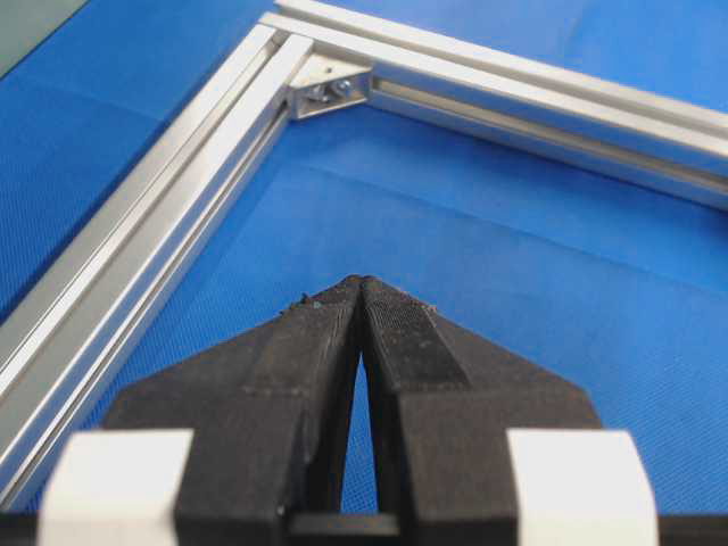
Point column 366, row 489 or point column 511, row 122, which one's closer?
Point column 366, row 489, I think.
Which is further into the scene, point column 197, row 211 or point column 445, row 519?
Farther: point column 197, row 211
Check which of point column 628, row 514 and point column 226, row 224 is farther from the camera.
I think point column 226, row 224.
